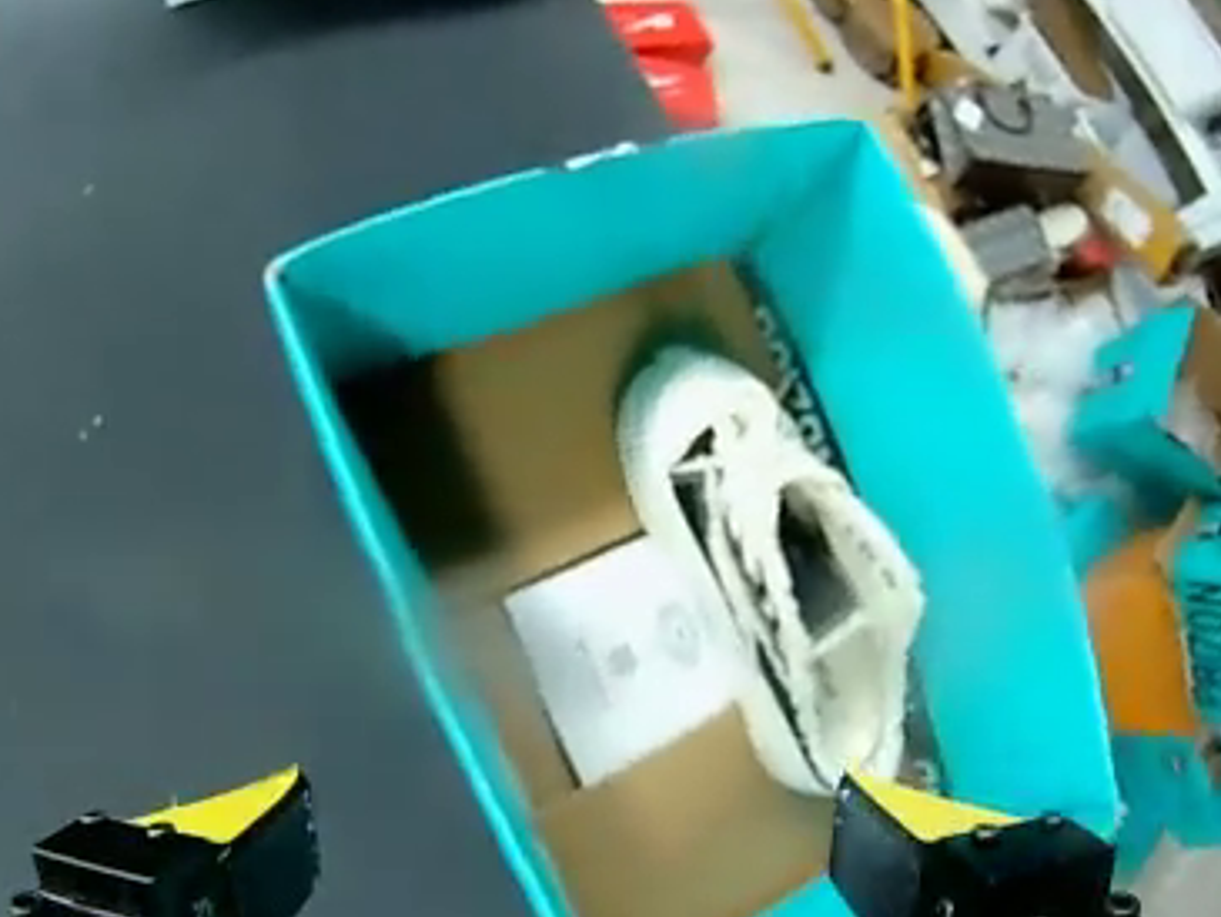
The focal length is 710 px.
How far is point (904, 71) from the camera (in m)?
1.416
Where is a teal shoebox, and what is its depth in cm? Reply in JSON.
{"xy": [470, 329], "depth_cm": 36.1}
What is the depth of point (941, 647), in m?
0.374
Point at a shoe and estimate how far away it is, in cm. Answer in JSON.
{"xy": [814, 580], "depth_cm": 35.4}
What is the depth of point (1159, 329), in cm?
98.8
